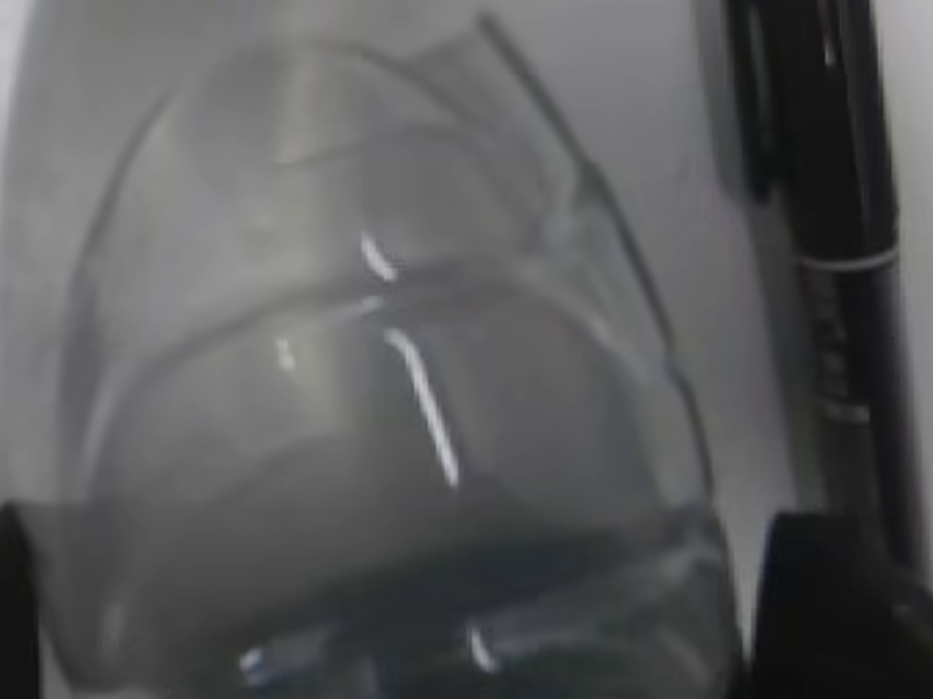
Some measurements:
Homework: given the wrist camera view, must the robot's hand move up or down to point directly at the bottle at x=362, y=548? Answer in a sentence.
In my own camera frame, to point at the bottle at x=362, y=548 I have to go up.
